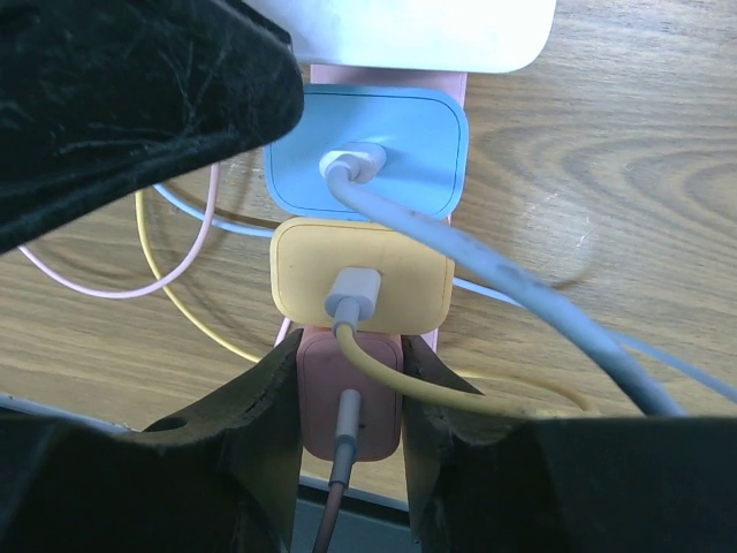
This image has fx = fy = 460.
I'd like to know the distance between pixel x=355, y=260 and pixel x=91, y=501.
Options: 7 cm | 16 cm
7 cm
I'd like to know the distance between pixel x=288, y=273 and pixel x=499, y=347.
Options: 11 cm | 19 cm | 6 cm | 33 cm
11 cm
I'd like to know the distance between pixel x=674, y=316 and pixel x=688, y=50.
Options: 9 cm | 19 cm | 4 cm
9 cm
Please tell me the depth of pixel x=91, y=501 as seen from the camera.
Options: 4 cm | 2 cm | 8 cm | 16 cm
4 cm
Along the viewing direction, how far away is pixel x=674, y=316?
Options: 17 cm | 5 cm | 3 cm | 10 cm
17 cm
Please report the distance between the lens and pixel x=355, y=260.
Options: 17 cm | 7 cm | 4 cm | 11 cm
11 cm
